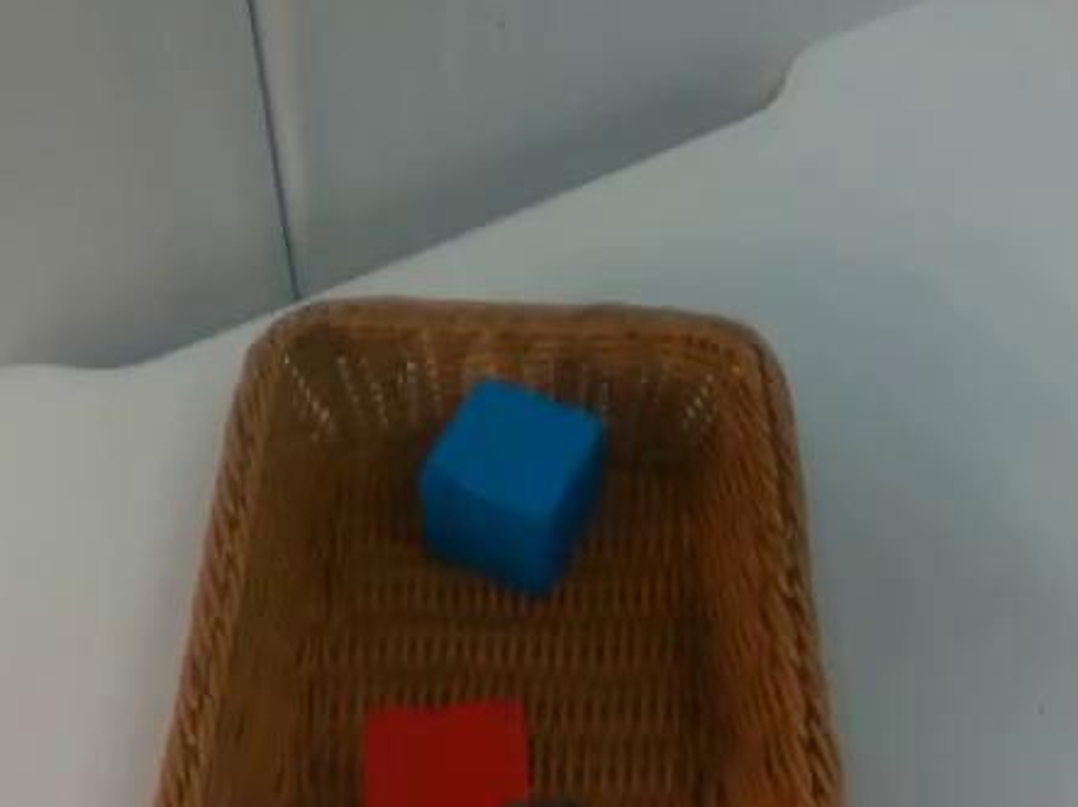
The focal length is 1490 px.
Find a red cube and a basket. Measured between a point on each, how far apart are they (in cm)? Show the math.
Red cube: pixel (445, 803), depth ≈ 43.0 cm
Basket: pixel (210, 683), depth ≈ 45.2 cm
Gap in the image plane ≈ 7.9 cm
Depth gap = 45.2 − 43.0 = 2.2 cm
Distance = √(gap in the image plane² + depth gap²) = √(7.9² + 2.2²) = 8.2 cm
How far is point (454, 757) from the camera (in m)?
0.44
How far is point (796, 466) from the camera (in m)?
0.51
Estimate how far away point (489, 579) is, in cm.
54.3
